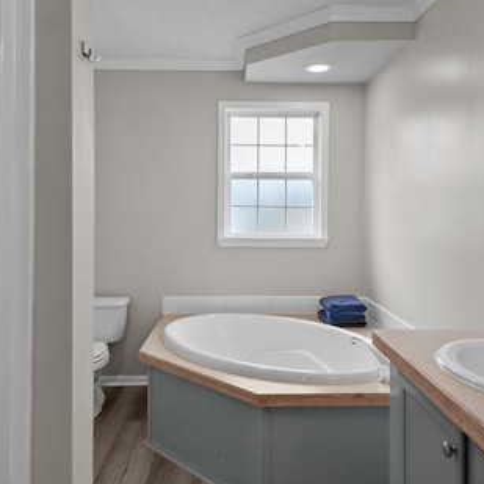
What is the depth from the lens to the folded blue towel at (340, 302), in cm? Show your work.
Edge pixels: (319, 302), (365, 304)
True span parallel to the image plane ≈ 32.5 cm
Span in the image = √((365 - 319)² + (304 - 302)²) = 46 px
Focal length ≈ 460 px
Depth = focal length × true span / span in the image = 460 × 32.5 / 46 = 325.0 cm
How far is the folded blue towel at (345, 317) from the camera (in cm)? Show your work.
Edge pixels: (317, 317), (366, 321)
True span parallel to the image plane ≈ 34.5 cm
Span in the image = √((366 - 317)² + (321 - 317)²) = 49 px
Depth = focal length × true span / span in the image = 460 × 34.5 / 49 = 323.9 cm
